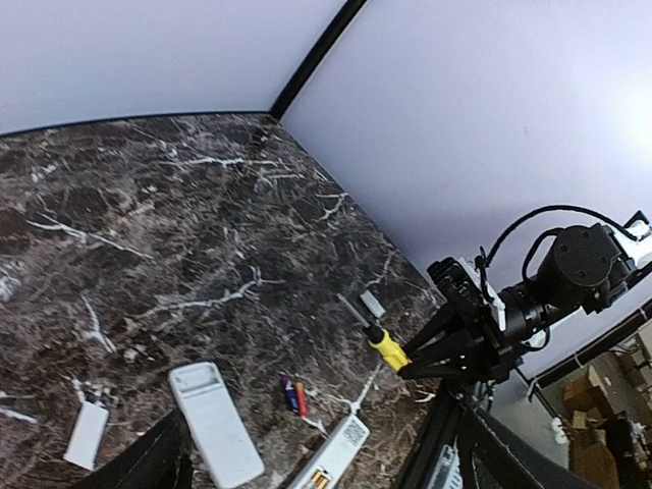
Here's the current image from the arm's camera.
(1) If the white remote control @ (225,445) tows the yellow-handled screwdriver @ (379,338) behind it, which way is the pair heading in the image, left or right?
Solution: Left.
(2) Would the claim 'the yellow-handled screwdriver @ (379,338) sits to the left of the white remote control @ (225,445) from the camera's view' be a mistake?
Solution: Yes.
